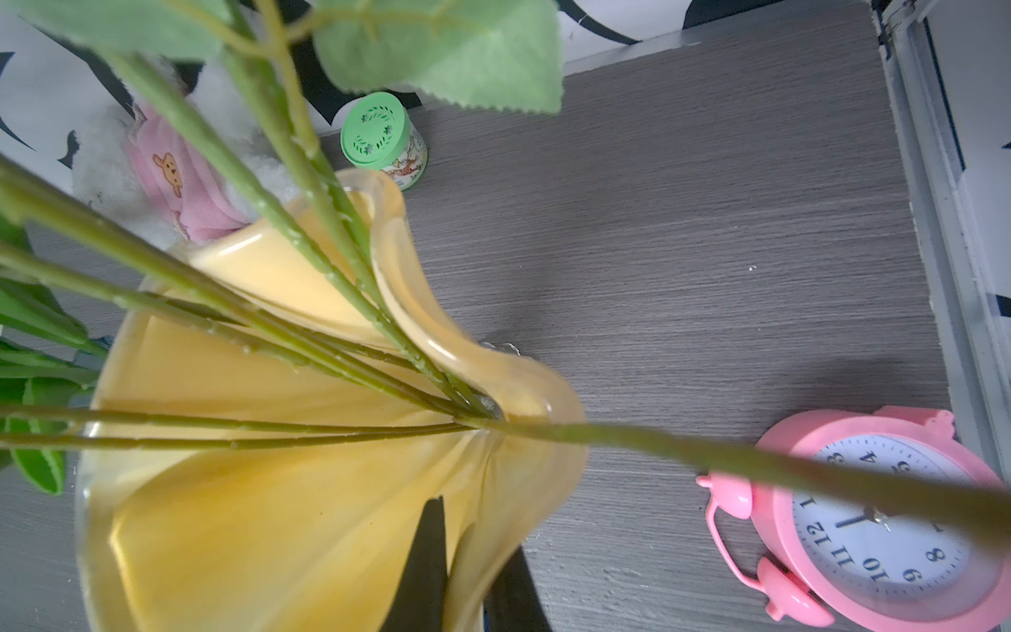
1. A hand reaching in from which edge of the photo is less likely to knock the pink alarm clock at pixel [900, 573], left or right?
left
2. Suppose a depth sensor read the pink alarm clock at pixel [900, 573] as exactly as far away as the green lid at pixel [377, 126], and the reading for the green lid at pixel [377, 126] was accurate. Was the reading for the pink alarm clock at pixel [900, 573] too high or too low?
too high
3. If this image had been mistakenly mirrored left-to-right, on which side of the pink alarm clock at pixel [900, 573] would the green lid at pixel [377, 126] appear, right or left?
right
